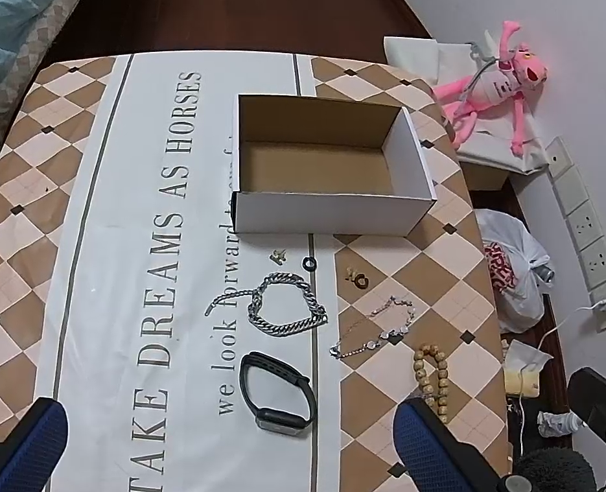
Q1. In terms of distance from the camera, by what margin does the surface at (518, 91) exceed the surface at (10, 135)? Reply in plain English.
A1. By about 44.9 centimetres.

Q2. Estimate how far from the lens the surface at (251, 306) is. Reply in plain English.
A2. About 34.1 centimetres from the camera.

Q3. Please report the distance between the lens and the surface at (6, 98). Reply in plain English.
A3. Estimated at 44.6 centimetres.

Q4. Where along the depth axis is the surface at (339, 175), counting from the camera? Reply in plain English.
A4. Maybe 42.4 centimetres.

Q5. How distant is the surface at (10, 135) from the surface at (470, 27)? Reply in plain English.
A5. About 124.3 centimetres apart.

